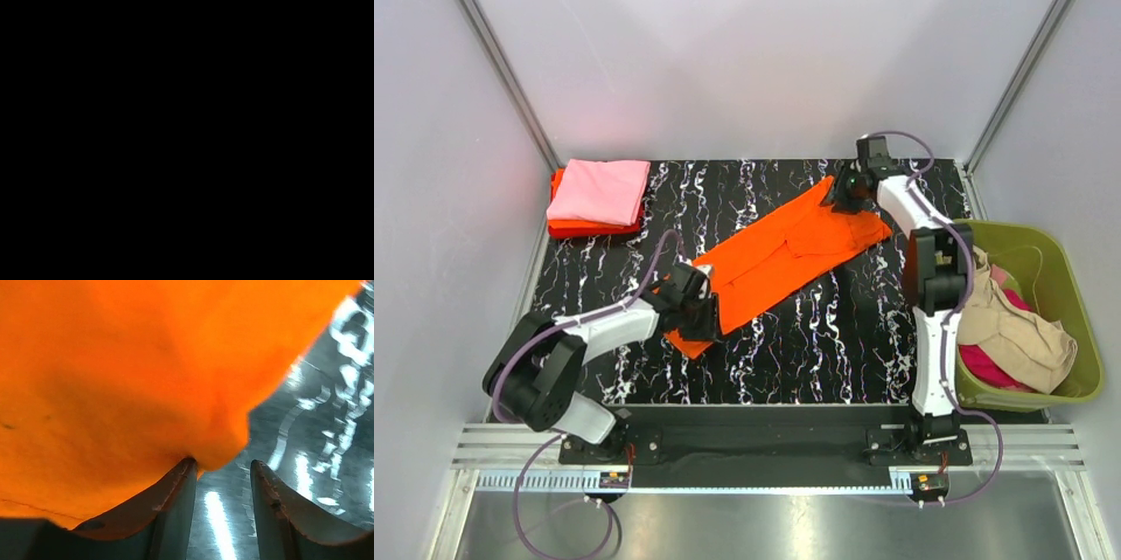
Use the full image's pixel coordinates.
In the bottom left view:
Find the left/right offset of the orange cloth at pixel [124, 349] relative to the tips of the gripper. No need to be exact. Left 3 cm.
